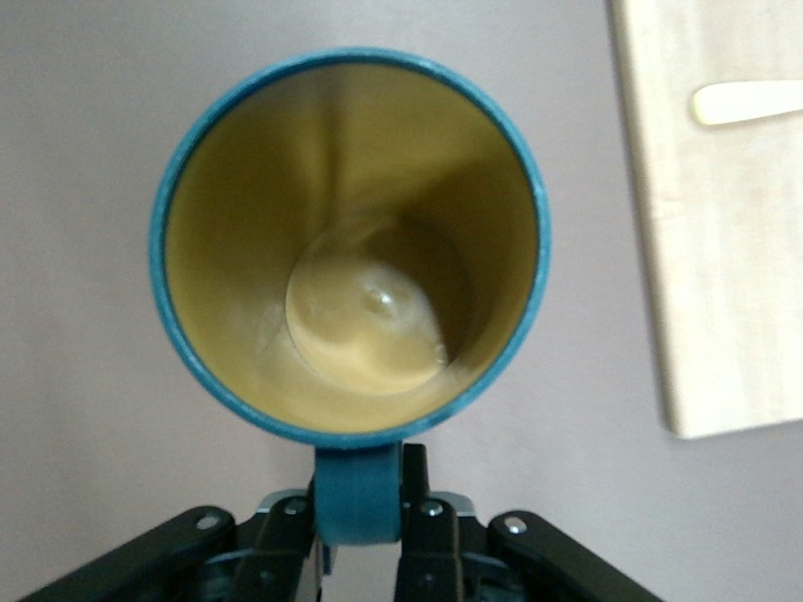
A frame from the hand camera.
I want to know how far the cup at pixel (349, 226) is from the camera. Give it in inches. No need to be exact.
The depth is 8 inches.
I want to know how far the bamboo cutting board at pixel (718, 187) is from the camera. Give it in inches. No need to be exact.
The depth is 11 inches.
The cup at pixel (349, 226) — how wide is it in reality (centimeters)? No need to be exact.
Around 8 centimeters across.
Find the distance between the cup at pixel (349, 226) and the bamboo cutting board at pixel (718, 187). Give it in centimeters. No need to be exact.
The distance is about 24 centimeters.
